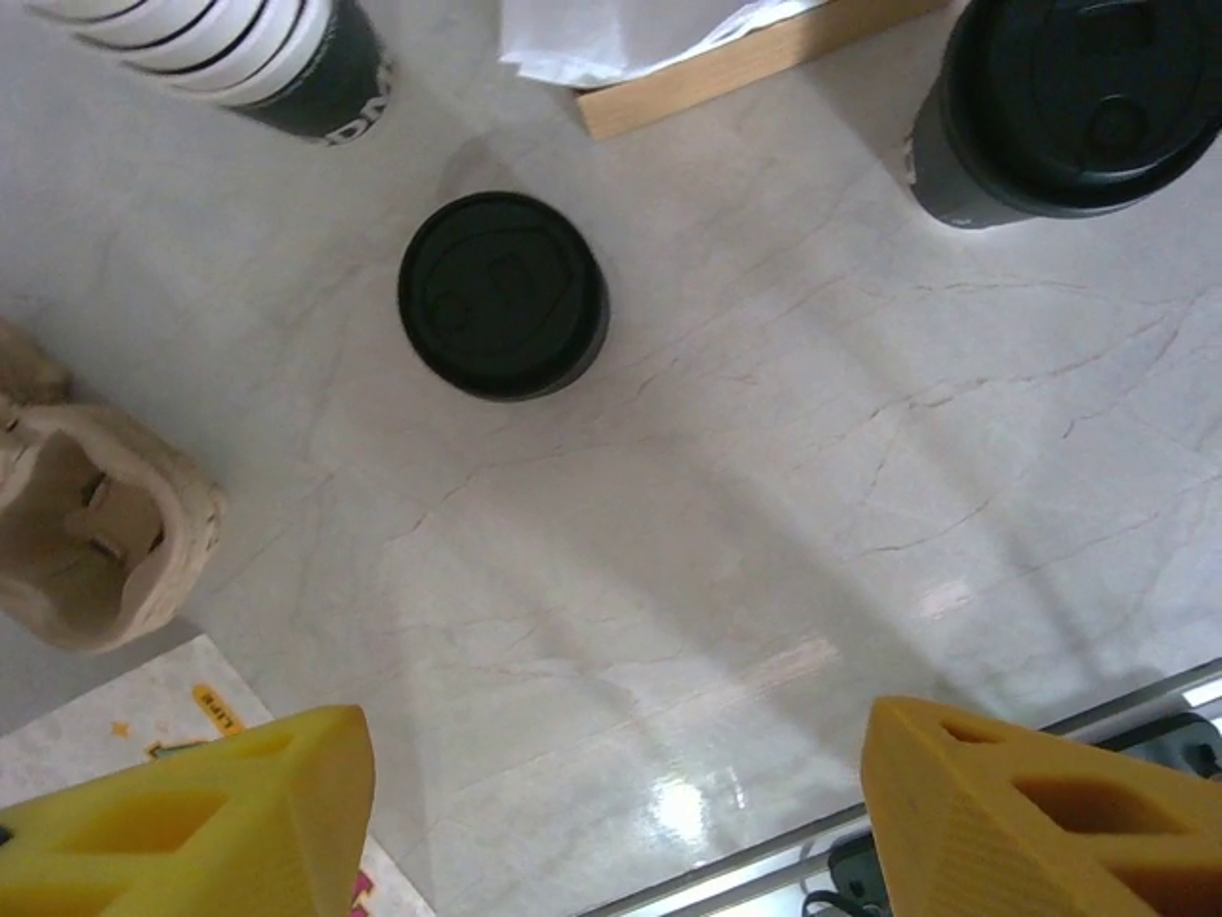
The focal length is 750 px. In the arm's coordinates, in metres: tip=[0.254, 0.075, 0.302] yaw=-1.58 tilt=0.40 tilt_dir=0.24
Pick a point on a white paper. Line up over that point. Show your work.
White paper: at (596, 42)
Where the gripper would land: (670, 489)
Offset right in the image: about -0.026 m
Offset up in the image: about 0.185 m
Image right, in the arm's axes = (cos(yaw), sin(yaw)) = (cos(-1.58), sin(-1.58)) = (-0.009, -1.000)
Image up, in the arm's axes = (-sin(yaw), cos(yaw)) = (1.000, -0.009)
Move = offset right * image right + offset up * image up = -0.026 * (-0.009, -1.000) + 0.185 * (1.000, -0.009) = (0.185, 0.024) m
Target = tip + move = (0.254, 0.075) + (0.185, 0.024) = (0.439, 0.099) m
Distance to move = sqrt(0.185^2 + 0.024^2) = 0.187 m
Lined up already (within 0.02 m)? 0.187 >= 0.02, so no
